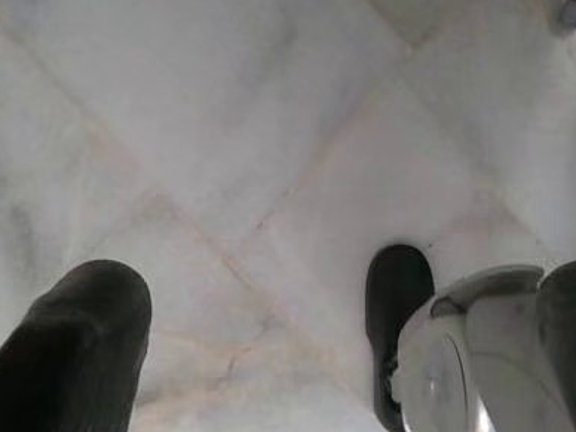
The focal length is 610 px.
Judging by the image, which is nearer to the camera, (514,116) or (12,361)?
(12,361)

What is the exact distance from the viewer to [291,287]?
58.8cm

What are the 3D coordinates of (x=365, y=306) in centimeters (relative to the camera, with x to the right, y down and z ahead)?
(7.6, 8.8, 58.0)

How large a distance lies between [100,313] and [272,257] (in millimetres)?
508

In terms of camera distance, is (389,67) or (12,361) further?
(389,67)

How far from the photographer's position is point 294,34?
584 mm

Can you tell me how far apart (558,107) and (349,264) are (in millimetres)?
249

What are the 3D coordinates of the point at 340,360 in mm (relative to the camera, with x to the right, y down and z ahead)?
(52, 142, 584)

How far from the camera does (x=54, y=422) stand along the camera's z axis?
6.3 centimetres

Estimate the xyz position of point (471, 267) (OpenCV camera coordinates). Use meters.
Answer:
(0.178, 0.050, 0.577)

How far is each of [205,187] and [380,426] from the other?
293mm

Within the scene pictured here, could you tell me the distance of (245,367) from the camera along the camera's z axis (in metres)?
0.590

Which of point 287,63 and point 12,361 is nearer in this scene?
point 12,361

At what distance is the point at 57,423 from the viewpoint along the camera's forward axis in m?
0.064

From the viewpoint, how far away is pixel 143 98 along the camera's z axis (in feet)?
1.950

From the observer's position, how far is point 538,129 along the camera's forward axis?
0.573 metres

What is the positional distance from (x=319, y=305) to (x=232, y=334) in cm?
9.2

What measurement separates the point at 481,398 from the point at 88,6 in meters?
0.529

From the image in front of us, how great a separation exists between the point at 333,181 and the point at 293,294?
0.383ft

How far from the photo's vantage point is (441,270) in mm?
579

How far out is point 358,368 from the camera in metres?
0.583
